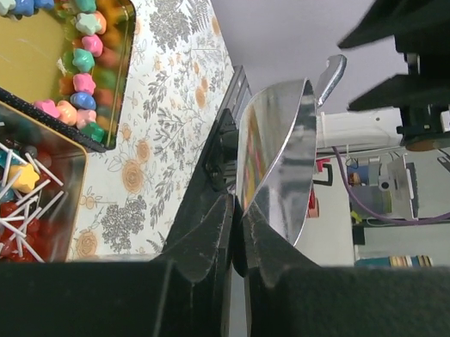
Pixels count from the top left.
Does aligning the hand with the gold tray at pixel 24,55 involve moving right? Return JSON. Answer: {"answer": false}
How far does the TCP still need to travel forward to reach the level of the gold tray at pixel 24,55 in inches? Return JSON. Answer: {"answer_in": 6.7}
